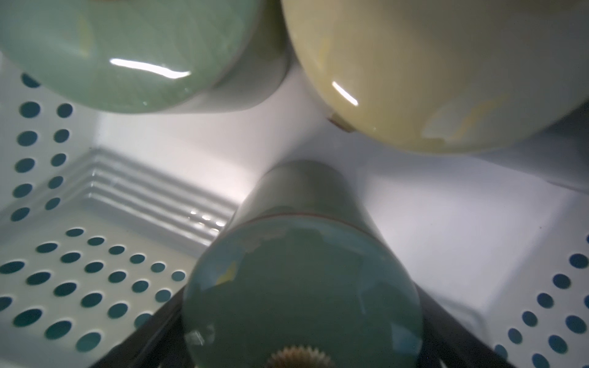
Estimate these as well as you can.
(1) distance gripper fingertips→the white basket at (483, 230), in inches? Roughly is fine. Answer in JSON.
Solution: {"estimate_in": 6}
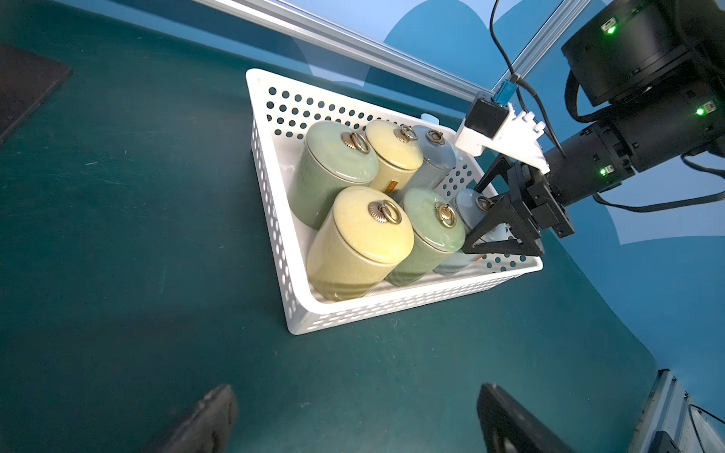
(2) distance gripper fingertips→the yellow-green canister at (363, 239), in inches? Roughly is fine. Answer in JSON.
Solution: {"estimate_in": 5}
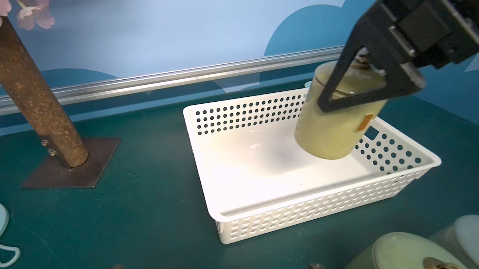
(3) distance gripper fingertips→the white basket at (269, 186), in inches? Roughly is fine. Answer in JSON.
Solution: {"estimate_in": 10}
